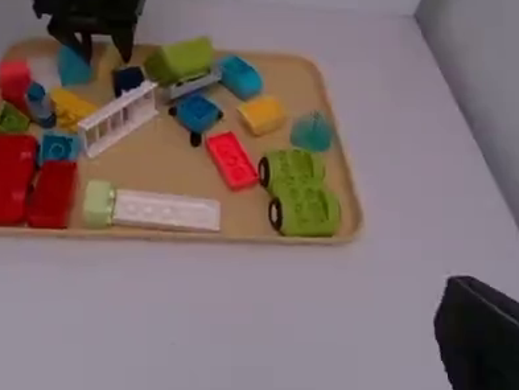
> How far do the fingertips need to slide left or right to match up with the wooden tray located at (155,159)?
38 millimetres to the left
> What is the forward (approach-axis) distance from the jaw tips to the wooden tray located at (155,159)?
About 384 millimetres
> Please say distance from gripper finger tip until the green block located at (99,201).
About 363 millimetres
